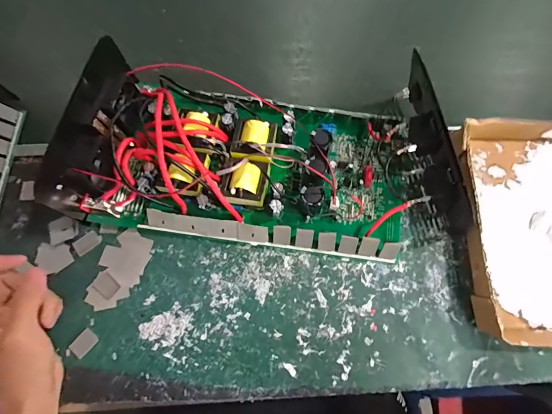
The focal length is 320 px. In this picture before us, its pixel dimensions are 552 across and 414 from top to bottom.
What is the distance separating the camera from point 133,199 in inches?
13.87

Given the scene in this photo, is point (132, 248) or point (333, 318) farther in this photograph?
point (132, 248)

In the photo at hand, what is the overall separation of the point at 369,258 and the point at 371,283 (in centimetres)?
2.7

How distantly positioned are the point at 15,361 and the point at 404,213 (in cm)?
37.7

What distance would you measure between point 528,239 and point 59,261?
1.662 ft

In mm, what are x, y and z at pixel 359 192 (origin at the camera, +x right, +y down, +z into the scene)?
(96, -17, 356)

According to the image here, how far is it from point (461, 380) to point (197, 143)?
357 mm

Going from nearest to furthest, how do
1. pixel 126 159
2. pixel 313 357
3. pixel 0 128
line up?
1. pixel 313 357
2. pixel 126 159
3. pixel 0 128

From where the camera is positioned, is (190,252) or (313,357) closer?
(313,357)

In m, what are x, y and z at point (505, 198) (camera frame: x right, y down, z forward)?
(0.263, -0.010, 0.342)

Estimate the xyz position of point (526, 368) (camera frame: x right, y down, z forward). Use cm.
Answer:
(24.9, 16.0, 29.4)

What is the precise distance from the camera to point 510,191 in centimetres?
34.4

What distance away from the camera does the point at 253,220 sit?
35.5cm

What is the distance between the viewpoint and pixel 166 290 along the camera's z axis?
0.346 meters

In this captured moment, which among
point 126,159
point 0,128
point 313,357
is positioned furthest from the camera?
point 0,128

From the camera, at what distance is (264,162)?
13.55 inches

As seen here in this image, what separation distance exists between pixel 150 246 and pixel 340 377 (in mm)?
239

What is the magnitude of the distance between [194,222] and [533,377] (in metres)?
0.373

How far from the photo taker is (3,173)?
39.6cm

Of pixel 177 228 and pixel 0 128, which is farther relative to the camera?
pixel 0 128

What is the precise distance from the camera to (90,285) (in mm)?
353

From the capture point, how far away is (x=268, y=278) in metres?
0.340

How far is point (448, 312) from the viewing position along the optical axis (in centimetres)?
31.5
